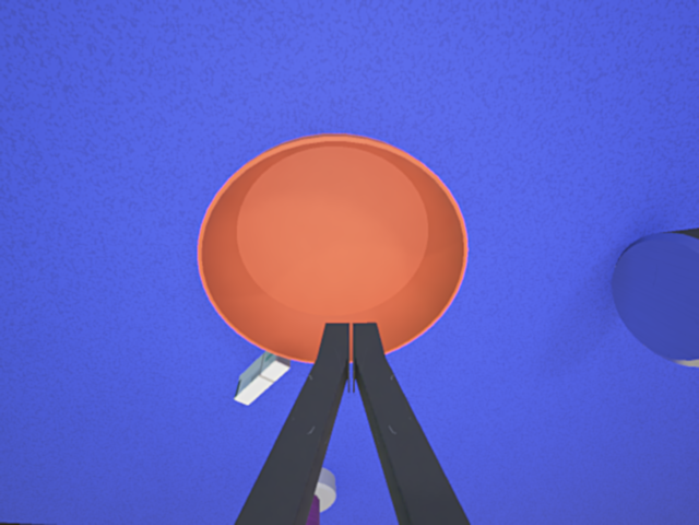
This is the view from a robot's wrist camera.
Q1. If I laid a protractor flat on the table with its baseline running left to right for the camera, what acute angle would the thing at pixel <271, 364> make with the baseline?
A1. 48°

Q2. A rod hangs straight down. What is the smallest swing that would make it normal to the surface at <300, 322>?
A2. 63°

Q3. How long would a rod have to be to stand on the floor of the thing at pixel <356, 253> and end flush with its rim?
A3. 4 centimeters

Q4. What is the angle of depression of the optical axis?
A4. 57°

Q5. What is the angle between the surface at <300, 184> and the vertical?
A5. 90°

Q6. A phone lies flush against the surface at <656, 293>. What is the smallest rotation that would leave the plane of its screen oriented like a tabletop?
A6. 90°

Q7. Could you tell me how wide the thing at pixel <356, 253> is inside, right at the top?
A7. 14 centimeters

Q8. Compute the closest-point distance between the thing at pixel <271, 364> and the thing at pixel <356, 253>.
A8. 3 centimeters

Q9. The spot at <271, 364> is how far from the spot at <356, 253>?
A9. 11 centimeters

